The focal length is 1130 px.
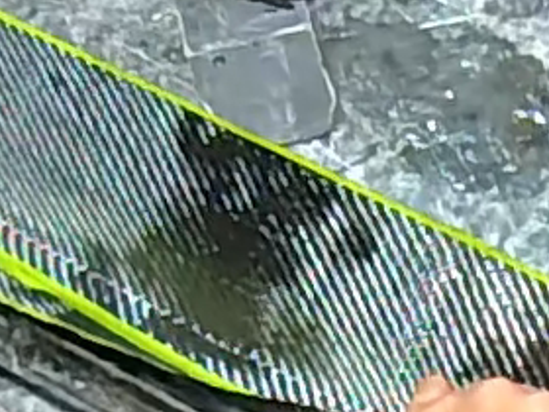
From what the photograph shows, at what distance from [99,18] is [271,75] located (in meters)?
0.114

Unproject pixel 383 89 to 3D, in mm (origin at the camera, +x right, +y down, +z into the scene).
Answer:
(63, -67, 645)

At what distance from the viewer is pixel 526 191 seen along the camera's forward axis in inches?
24.22

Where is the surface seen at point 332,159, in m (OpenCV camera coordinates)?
(0.033, -0.026, 0.633)

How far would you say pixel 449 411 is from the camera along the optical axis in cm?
44.7

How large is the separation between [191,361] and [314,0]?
0.782 ft

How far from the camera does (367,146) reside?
2.077 ft

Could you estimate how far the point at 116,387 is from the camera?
54.1 cm

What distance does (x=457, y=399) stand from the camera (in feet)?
1.477

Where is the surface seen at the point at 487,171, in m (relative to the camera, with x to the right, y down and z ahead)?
(0.119, -0.019, 0.622)

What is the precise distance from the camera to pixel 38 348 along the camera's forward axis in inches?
21.75

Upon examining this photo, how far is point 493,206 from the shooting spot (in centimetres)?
61.5

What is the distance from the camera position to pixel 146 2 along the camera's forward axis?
0.684 meters

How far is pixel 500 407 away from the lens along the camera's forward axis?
432mm
